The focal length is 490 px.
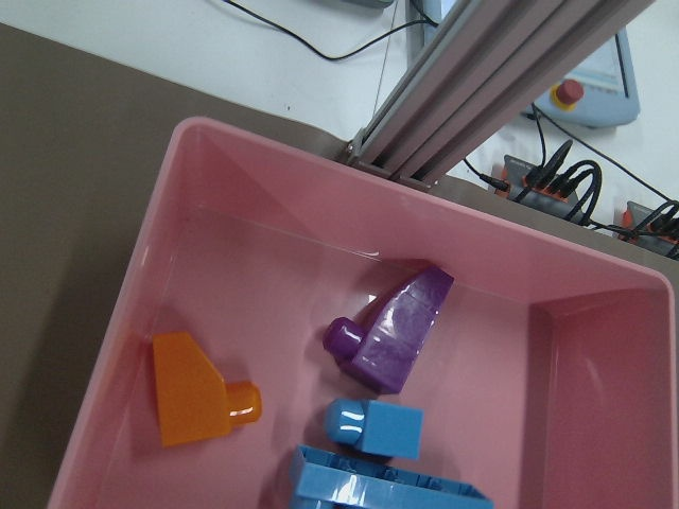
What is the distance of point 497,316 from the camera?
1.283 ft

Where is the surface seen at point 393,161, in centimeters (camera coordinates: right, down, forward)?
(3.8, -6.9, 35.3)

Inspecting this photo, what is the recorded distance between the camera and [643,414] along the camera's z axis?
0.31 metres

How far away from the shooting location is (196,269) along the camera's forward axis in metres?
0.33

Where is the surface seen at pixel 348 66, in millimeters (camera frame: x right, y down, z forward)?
(9, -212, 546)

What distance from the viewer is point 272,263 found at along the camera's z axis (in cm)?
34.5

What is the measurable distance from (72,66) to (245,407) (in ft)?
0.86

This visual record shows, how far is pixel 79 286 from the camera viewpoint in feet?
1.00

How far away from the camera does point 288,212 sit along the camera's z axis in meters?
0.33

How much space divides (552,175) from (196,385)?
1.395 ft

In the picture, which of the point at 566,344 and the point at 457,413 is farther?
the point at 566,344

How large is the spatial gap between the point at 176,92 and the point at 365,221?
171 millimetres

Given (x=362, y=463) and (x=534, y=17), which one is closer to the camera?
(x=534, y=17)

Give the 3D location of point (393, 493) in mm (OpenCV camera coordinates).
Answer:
(29, 130, 272)

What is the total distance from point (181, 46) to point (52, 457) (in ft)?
1.27

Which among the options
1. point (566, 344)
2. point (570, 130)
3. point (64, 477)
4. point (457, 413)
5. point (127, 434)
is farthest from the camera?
point (570, 130)

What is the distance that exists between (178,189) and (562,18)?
0.682ft

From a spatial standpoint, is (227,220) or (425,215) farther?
(227,220)

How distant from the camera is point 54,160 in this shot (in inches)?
12.62

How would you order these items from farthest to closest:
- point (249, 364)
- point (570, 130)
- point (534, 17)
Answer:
point (570, 130) → point (249, 364) → point (534, 17)

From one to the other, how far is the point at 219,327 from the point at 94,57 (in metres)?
0.21

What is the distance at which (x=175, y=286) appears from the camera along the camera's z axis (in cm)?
32.1

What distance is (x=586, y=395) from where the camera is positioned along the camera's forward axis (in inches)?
14.08
